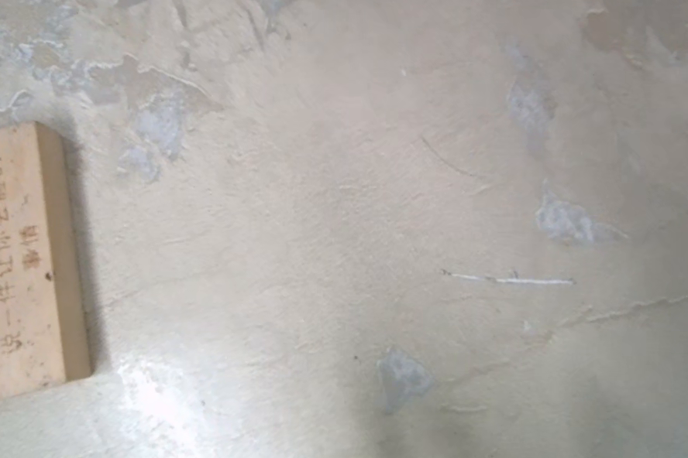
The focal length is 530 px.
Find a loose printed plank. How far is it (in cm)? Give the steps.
Location: (24, 259)
Endpoints: (5, 127), (38, 389)
Size in pixels = √((38 - 5)² + (389 - 127)²) = 264 px
Actual size ≈ 7.4 cm
Depth = focal length × actual size / size in pixels = 530 × 7.4 / 264 = 14.9 cm
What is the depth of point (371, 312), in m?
0.163
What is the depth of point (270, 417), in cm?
15.9
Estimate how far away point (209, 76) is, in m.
0.177
